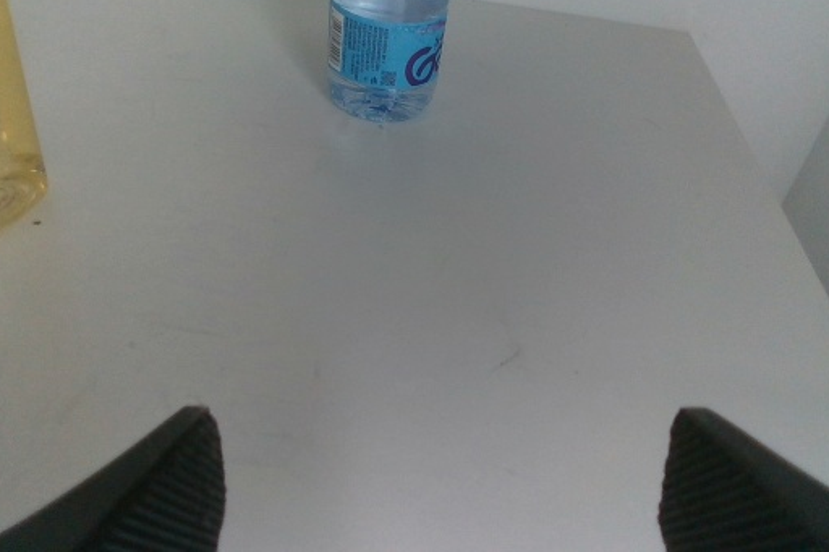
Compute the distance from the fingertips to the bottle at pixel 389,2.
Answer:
Straight-line range from the fingertips to the bottle at pixel 389,2: 12.0 inches.
